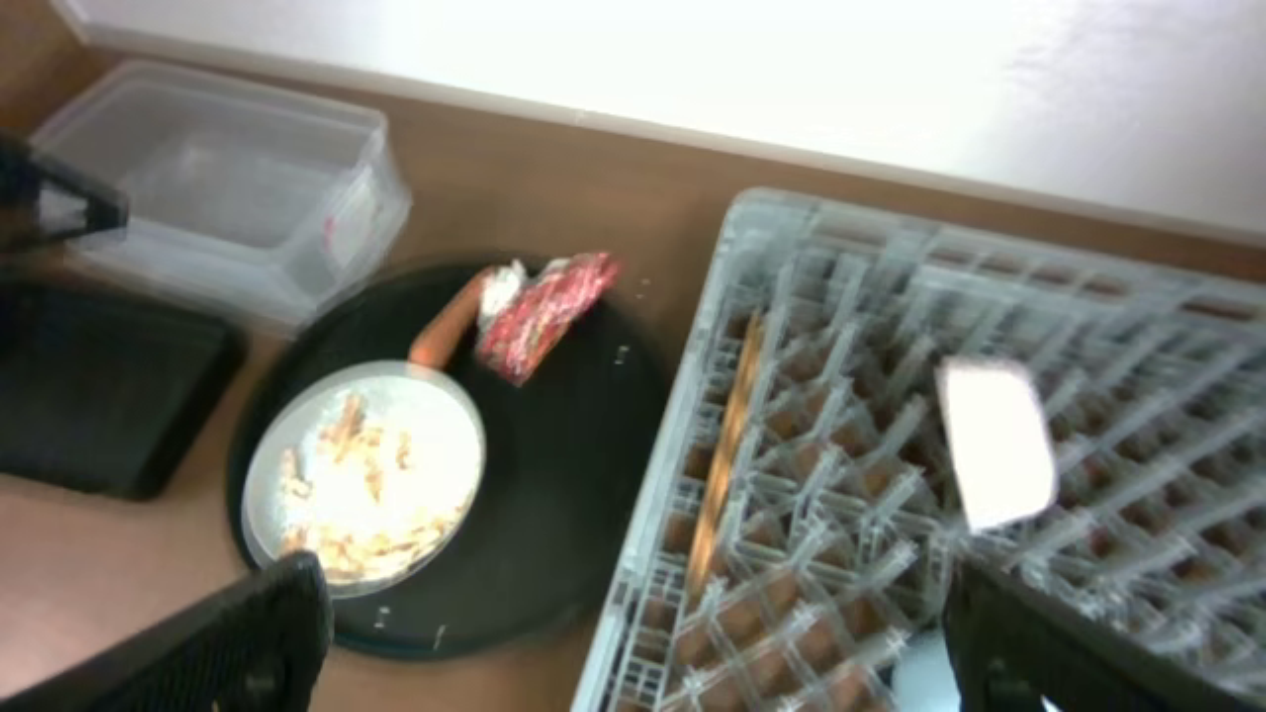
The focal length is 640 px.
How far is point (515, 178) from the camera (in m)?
0.712
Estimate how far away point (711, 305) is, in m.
0.485
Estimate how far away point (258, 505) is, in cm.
50.1
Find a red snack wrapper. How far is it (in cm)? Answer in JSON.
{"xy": [525, 329], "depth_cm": 56.3}
